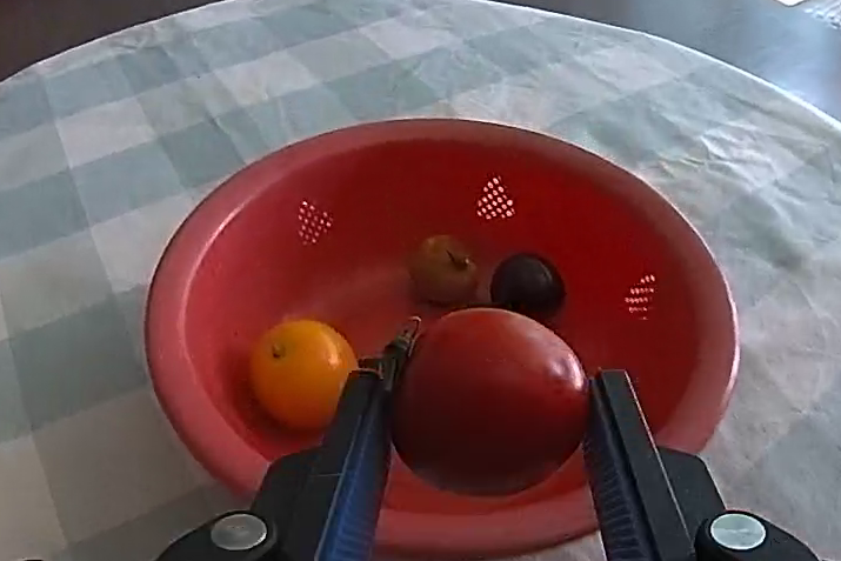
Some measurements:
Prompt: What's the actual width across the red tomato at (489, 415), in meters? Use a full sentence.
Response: The width of the red tomato at (489, 415) is 0.031 meters.

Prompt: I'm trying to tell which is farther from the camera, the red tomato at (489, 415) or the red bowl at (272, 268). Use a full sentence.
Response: Checking the red tomato at (489, 415) against the red bowl at (272, 268), the farther from the camera turns out to be the red bowl.

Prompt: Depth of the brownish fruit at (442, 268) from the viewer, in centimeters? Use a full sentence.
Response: The brownish fruit at (442, 268) is at a depth of 29.8 centimeters.

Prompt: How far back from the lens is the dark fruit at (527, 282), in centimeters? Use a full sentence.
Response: The z-distance from the camera to the dark fruit at (527, 282) is 29.2 centimeters.

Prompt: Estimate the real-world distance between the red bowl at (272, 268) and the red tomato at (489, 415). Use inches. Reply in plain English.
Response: Straight-line distance, the red bowl at (272, 268) to the red tomato at (489, 415): 7.7 inches.

